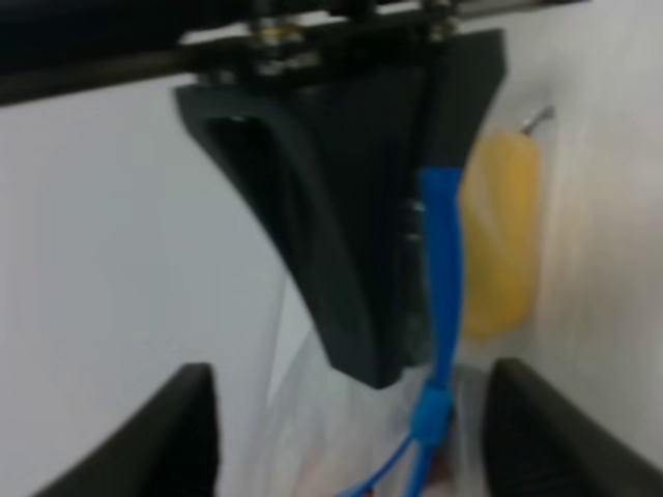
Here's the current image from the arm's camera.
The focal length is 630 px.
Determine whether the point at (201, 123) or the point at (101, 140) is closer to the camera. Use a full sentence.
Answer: Comparing the point at (201, 123) and the point at (101, 140), the smaller distance from the camera belongs to the point at (201, 123).
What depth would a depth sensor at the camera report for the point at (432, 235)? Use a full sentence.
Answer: Looking through the camera, the point at (432, 235) is about 12.0 cm away.
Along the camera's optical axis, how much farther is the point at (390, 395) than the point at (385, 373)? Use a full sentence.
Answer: From the viewpoint, the point at (390, 395) is farther than the point at (385, 373) by approximately 25.6 cm.
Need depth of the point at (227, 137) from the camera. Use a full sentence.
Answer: Judging by eye, the point at (227, 137) is 12.8 cm from the camera.
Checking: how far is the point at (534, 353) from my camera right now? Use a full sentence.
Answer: The point at (534, 353) has a depth from the camera of 28.5 cm.
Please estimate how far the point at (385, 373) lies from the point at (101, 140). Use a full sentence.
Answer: distance from the point at (385, 373) to the point at (101, 140) is roughly 38.6 cm
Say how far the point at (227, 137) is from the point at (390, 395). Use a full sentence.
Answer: The segment joining the point at (227, 137) and the point at (390, 395) has a length of 29.1 cm.
